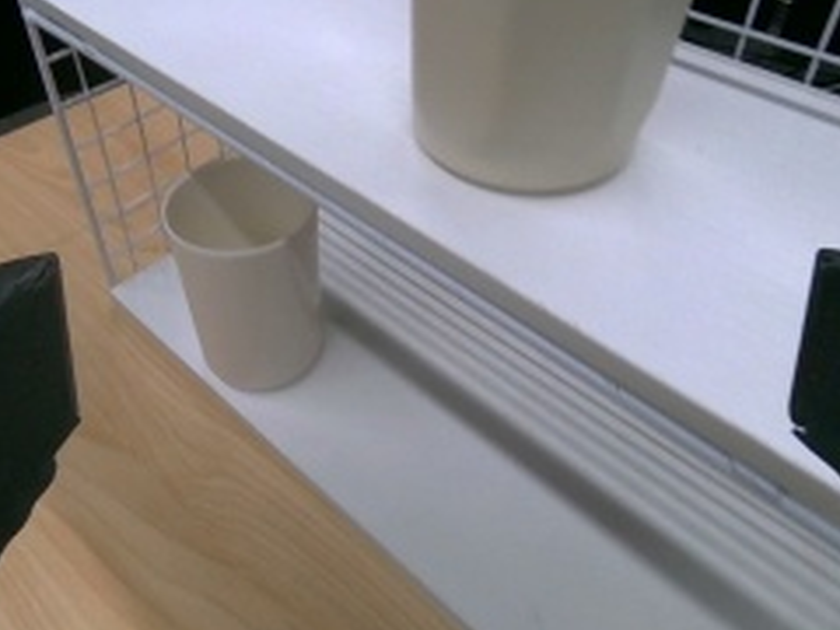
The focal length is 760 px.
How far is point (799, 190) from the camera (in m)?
0.221
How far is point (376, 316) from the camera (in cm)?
43.5
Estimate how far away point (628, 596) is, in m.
0.315
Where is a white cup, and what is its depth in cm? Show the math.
Position in the image: (236, 215)
Endpoints: (222, 159), (289, 380)
Apparent size = sqrt((289 - 222)**2 + (380 - 159)**2) = 231 px
Real size ~ 11.6 cm
Distance from the camera = focal length * real size / apparent size = 760 * 11.6 / 231 = 38.2 cm
